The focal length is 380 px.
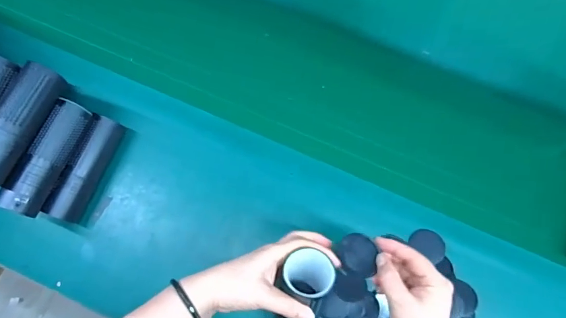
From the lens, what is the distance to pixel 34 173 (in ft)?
1.645

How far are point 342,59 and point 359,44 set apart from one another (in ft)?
0.130

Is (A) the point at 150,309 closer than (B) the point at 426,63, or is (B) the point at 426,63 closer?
(A) the point at 150,309

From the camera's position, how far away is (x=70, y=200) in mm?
546

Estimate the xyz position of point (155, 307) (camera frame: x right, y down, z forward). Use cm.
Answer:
(-12.4, 14.5, 36.8)

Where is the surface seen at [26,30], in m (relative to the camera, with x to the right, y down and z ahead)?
(-0.426, -0.214, 0.621)

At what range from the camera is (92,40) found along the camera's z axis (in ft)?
2.143

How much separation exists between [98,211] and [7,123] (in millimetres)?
181

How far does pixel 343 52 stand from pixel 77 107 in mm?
449

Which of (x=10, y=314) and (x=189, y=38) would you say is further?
(x=10, y=314)

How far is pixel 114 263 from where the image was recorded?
0.554 m

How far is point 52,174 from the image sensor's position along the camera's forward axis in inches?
20.48

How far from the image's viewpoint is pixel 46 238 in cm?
57.5

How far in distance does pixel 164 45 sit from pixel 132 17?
90 millimetres

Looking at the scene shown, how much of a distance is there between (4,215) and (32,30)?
307mm

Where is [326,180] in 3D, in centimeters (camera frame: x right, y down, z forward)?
(7.7, 3.8, 68.1)

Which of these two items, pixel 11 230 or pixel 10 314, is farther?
pixel 10 314

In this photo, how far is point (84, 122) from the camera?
0.549 meters

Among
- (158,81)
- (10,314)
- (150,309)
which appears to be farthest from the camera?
(10,314)

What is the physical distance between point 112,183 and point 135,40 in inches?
10.54

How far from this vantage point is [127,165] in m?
0.611

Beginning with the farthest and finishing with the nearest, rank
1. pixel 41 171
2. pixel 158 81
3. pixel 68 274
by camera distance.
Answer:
pixel 158 81 > pixel 68 274 > pixel 41 171

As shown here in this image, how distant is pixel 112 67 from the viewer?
65.1cm
